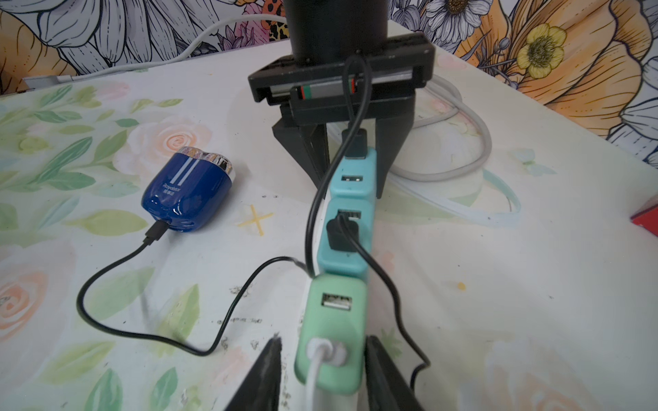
Input: Please say if the blue electric shaver is on the left or right of the tool.
Output: left
Input: what sideways move puts the gripper in line with the mint-green block? (in mm)
Output: right: 4 mm
Input: how far left-right is the power strip relative to the hand
(in mm)
Output: right: 9 mm
Input: Vertically, in the gripper's view, how far is the mint-green block from the jaws' center line? (in mm)
Output: up: 13 mm
